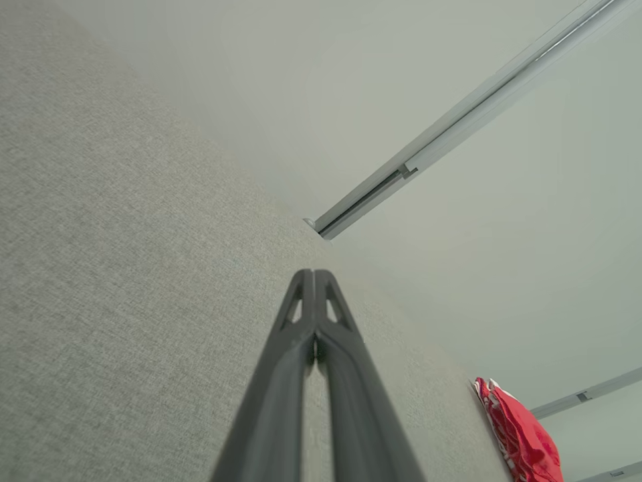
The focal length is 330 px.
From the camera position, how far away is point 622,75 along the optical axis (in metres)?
0.606

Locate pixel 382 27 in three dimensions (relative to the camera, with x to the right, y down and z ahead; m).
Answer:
(0.111, -0.388, 0.601)

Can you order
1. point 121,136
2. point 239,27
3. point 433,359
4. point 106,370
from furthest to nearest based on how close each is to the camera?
1. point 239,27
2. point 433,359
3. point 121,136
4. point 106,370

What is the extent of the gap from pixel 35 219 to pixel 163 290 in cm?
7.8

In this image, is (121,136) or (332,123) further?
(332,123)

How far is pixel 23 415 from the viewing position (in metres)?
0.125

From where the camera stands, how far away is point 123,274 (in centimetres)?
19.2

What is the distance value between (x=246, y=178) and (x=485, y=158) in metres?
0.542

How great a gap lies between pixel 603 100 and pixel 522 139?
6.31 inches

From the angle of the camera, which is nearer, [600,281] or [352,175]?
[352,175]

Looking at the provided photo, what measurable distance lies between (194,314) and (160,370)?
0.145ft

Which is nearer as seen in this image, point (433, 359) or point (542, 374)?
point (433, 359)

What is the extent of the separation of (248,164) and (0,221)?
612 millimetres

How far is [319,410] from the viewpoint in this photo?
0.245m

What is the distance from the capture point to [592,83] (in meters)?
0.617

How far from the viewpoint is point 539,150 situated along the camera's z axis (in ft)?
2.248

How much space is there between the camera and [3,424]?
119mm

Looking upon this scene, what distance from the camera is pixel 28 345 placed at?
0.457 ft

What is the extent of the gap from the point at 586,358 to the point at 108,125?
1316mm

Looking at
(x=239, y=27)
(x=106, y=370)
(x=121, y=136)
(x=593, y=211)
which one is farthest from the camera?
(x=593, y=211)

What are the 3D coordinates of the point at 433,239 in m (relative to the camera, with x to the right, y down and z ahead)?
(0.278, -0.004, 0.807)

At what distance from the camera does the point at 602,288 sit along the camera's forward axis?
2.772 feet

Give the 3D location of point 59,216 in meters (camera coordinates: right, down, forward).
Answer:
(-0.150, -0.014, 0.184)
